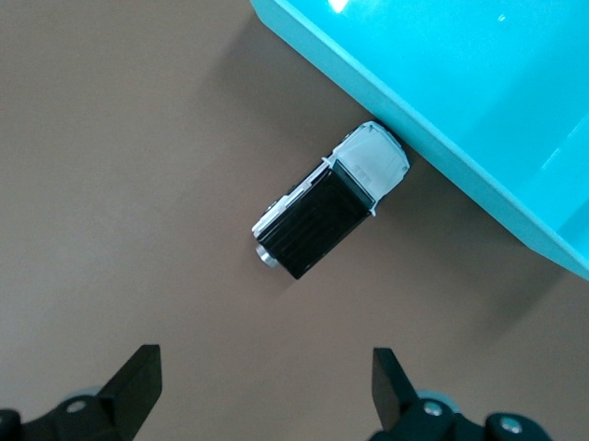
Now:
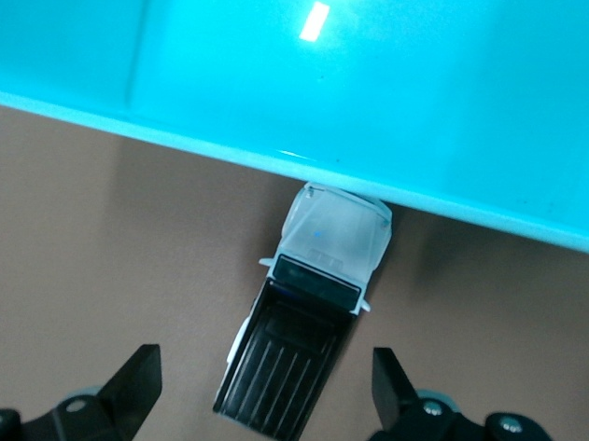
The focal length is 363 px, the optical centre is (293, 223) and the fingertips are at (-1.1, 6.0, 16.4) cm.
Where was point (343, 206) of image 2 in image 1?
[386, 147]
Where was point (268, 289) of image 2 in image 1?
[327, 175]
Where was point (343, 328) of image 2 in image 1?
[358, 218]
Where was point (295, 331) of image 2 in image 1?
[332, 207]
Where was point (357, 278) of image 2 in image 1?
[375, 194]
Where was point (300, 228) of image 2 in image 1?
[354, 149]
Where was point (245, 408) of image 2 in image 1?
[279, 245]
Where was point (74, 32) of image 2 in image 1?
out of view
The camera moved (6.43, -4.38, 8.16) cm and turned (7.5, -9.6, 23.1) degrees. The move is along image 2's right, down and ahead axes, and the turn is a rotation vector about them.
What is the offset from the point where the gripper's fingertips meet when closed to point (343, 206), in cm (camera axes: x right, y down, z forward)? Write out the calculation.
Match in image 1: (386, 147)
Lens distortion: small
Corrected for the turn = (386, 147) rotated by (-7.5, 9.6, -23.1) degrees = (420, 149)
Disparity in x = 420 - 343 = 77 px
Pixels from centre = 420 - 293 = 127 px
Depth = (focal length * move right - pixels from centre * move ahead) / disparity = (363 * 6.43 - 127 * 8.16) / 77 = (2334.09 - 1036.32) / 77 = 1297.77 / 77 = 16.9 cm
Right of the camera = (x - centre x) * depth / focal length = (343 - 293) * 16.9 / 363 = 2.3 cm
Down from the camera = (y - centre y) * depth / focal length = (206 - 223) * 16.9 / 363 = -0.8 cm
From the fingertips = (right, down, depth) - fingertips = (2.3, -0.8, 16.9) - (-1.1, 6.0, 16.4) = (3.4, -6.8, 0.5) cm
If I closed now, would that point be between the fingertips? no
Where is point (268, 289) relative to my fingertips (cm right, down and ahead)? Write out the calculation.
Match in image 1: (327, 175)
Lens distortion: small
Corrected for the turn = (327, 175) rotated by (-7.5, 9.6, -23.1) degrees = (375, 199)
Disparity in x = 375 - 268 = 107 px
Pixels from centre = 375 - 293 = 82 px
Depth = (focal length * move right - pixels from centre * move ahead) / disparity = (363 * 6.43 - 82 * 8.16) / 107 = (2334.09 - 669.12) / 107 = 1664.97 / 107 = 15.6 cm
Right of the camera = (x - centre x) * depth / focal length = (268 - 293) * 15.6 / 363 = -1.1 cm
Down from the camera = (y - centre y) * depth / focal length = (289 - 223) * 15.6 / 363 = 2.8 cm
From the fingertips = (right, down, depth) - fingertips = (-1.1, 2.8, 15.6) - (-1.1, 6.0, 16.4) = (0.0, -3.2, -0.8) cm
If I closed now, would that point be between the fingertips? no
